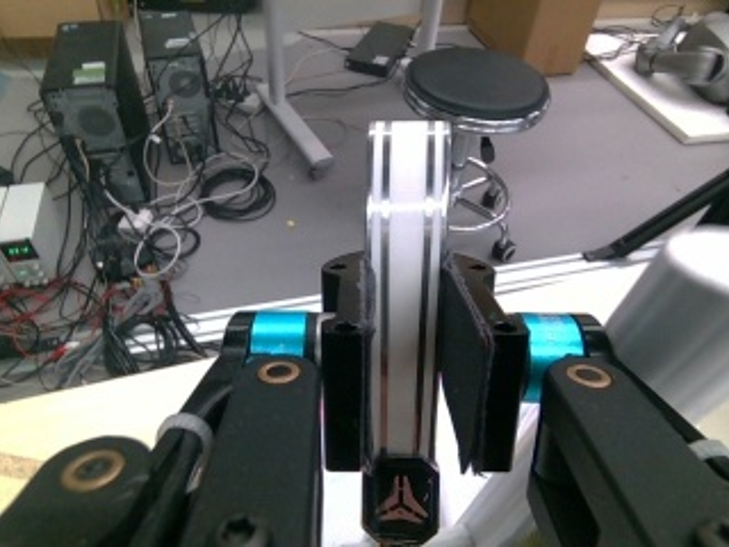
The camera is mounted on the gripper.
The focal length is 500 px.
<question>Is point [500, 240] less than 0.8 m from the camera?</question>
<answer>no</answer>
<question>Of point [598, 153] and point [468, 33], which lies nearer to the camera?</question>
<answer>point [598, 153]</answer>
<question>How much further away from here is point [718, 76] than point [194, 226]?</question>
<answer>0.6 m</answer>
<question>Find the depth of point [402, 58].</question>
<answer>2.1 m</answer>
